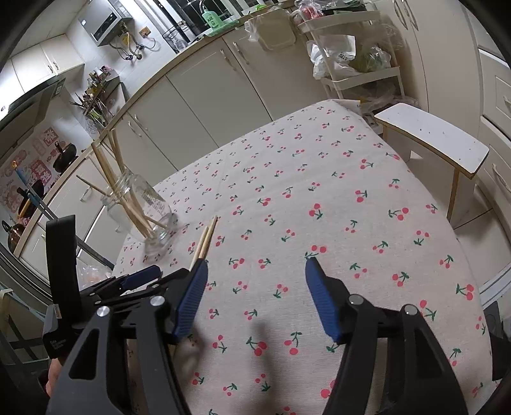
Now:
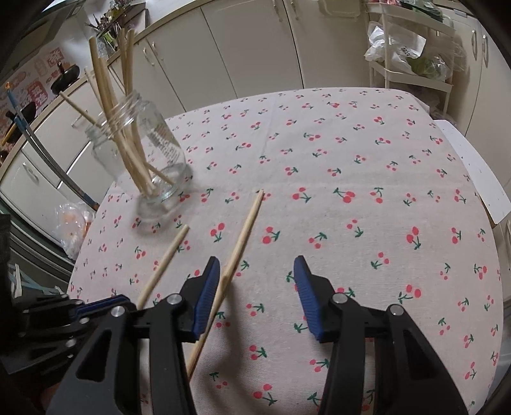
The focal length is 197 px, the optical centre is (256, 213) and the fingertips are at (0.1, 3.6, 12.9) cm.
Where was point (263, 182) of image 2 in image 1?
[217, 210]
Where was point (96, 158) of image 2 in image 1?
[111, 217]
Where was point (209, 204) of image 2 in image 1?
[187, 233]
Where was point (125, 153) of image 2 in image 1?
[129, 211]
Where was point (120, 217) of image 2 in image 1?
[134, 258]
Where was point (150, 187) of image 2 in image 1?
[151, 233]
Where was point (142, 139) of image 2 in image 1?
[139, 200]
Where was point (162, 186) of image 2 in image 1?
[159, 231]
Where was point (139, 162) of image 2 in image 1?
[139, 215]
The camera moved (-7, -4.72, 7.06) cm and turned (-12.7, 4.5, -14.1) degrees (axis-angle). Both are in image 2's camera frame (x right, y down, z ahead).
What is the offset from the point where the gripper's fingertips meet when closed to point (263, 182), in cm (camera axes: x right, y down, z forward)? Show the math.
Same point in image 1: (217, 210)
Lens distortion: small
Corrected for the turn = (217, 210) rotated by (12.7, -4.5, 14.1) degrees = (207, 153)
Parallax in x = 207 - 263 = -56 px
Pixels from centre = 207 - 256 = -49 px
Depth = (focal length * move right - pixels from centre * move ahead) / parallax = (197 * (-7) - (-49) * 7.06) / (-56) = (-1379 - (-345.94)) / (-56) = -1033.06 / (-56) = 18.4 cm
Right of the camera = (x - centre x) * depth / focal length = (263 - 256) * 18.4 / 197 = 0.7 cm
Down from the camera = (y - centre y) * depth / focal length = (182 - 213) * 18.4 / 197 = -2.9 cm
Offset = (right, down, depth) - fingertips = (0.7, -2.9, 18.4) - (0.1, 3.6, 12.9) = (0.6, -6.5, 5.5) cm
Between the fingers? no
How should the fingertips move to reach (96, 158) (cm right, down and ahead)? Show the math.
Same point in image 1: (111, 217)
Lens distortion: too large to triangulate
Estimated depth ~ 14.3 cm
Right of the camera ~ -16.1 cm
Down from the camera ~ -5.6 cm
Offset = (right, down, depth) - fingertips = (-16.1, -5.6, 14.3) - (0.1, 3.6, 12.9) = (-16.2, -9.2, 1.4) cm
Between the fingers? no
